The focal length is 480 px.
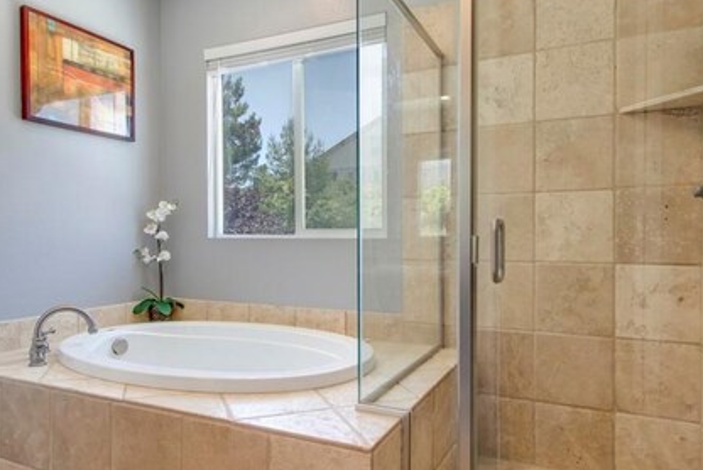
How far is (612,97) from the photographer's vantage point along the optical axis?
1862mm

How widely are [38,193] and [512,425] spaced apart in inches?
94.9

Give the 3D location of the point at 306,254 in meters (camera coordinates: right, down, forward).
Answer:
(-0.25, 0.11, 2.65)

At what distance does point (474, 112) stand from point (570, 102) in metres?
0.68

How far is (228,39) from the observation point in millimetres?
2831

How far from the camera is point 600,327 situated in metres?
1.90

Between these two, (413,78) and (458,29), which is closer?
(458,29)

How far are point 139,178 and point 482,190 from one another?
217cm

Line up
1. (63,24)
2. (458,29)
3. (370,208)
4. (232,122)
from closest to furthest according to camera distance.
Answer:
(458,29) → (370,208) → (63,24) → (232,122)

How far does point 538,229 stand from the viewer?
198cm

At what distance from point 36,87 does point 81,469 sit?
5.77 feet

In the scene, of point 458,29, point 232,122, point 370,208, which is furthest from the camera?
point 232,122

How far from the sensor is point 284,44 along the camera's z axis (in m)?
2.68

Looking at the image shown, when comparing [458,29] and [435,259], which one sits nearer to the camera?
[458,29]

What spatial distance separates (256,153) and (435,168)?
1.30m

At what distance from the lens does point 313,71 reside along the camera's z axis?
2.69 metres

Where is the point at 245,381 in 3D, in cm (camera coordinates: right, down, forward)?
(-35, 49, 159)

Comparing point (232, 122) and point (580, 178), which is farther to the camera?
point (232, 122)

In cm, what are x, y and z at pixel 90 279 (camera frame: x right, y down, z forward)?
(-141, 24, 257)

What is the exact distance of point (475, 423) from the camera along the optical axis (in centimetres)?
152

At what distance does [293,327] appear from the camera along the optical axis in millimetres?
2632

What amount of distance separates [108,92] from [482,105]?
2.09 m

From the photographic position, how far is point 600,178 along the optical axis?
1.89 meters
